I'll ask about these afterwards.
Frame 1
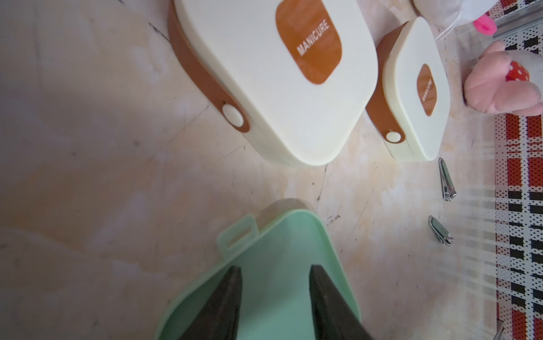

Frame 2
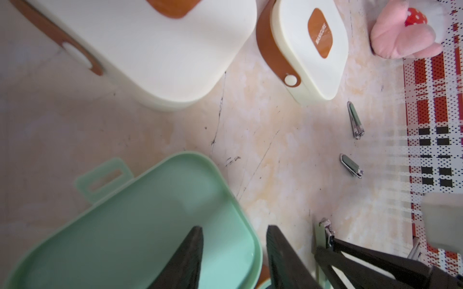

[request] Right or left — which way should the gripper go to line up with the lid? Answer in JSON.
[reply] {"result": "right"}
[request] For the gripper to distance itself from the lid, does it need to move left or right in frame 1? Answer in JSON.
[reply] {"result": "left"}
